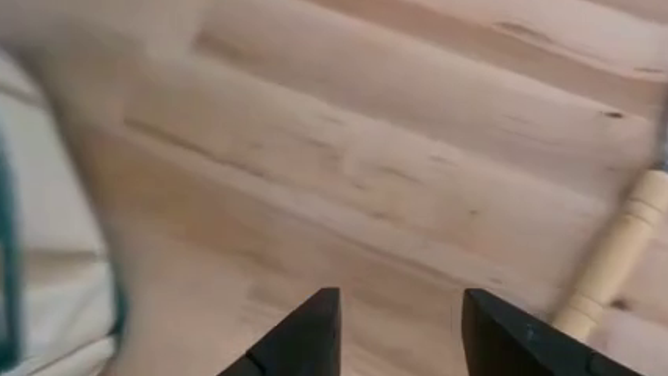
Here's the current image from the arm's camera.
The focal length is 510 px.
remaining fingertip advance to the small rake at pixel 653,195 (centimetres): 14
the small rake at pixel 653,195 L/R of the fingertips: right
